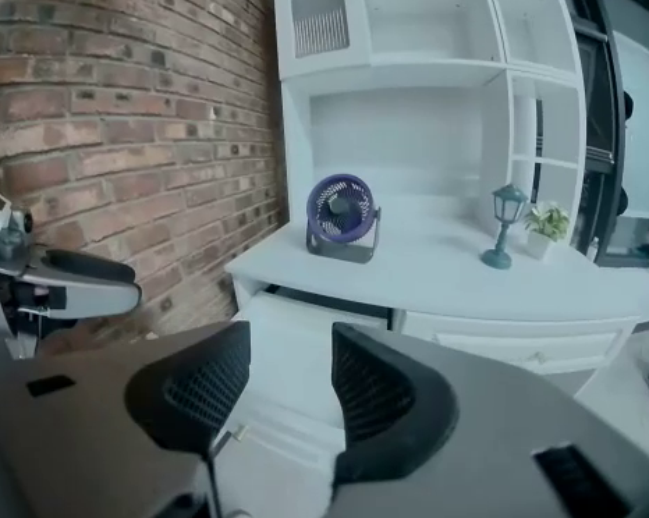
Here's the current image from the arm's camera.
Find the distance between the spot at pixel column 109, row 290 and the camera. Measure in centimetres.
11.5
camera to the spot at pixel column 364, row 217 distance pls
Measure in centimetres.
44.4
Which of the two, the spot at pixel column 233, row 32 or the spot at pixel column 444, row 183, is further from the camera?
spot at pixel column 444, row 183
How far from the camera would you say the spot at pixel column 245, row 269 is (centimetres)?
45.0
